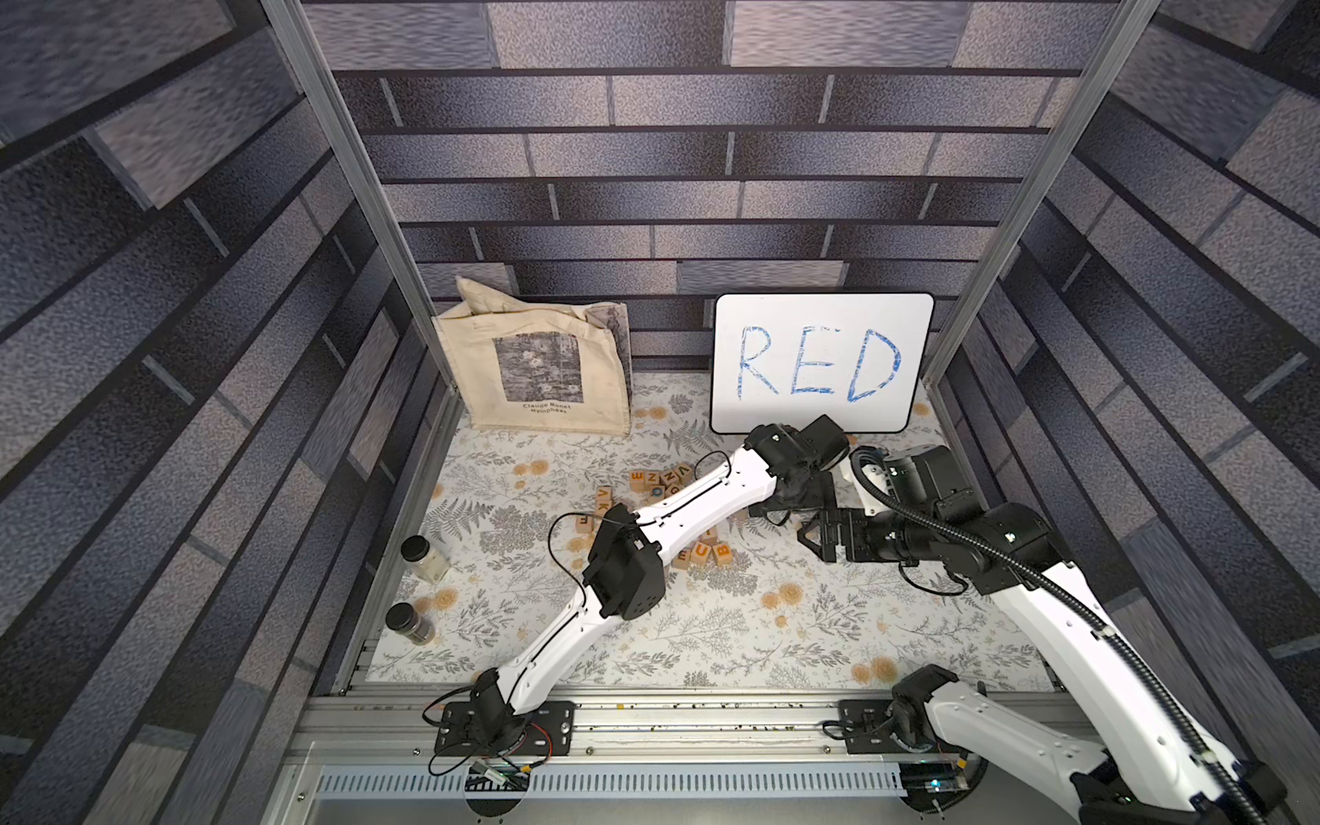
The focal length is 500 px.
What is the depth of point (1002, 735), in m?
0.545
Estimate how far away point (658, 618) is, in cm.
86.3
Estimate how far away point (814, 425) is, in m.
0.703
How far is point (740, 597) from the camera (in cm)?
89.1
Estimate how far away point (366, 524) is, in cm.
92.8
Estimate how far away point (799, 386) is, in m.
1.011
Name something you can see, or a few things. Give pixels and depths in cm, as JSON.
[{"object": "beige canvas tote bag", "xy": [513, 362], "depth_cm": 100.8}]
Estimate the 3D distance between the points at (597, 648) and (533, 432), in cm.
49.2
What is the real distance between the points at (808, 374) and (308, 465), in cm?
88.3
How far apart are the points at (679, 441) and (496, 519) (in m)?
0.414
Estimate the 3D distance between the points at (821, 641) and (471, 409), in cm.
83.5
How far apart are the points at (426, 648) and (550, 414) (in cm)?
49.8
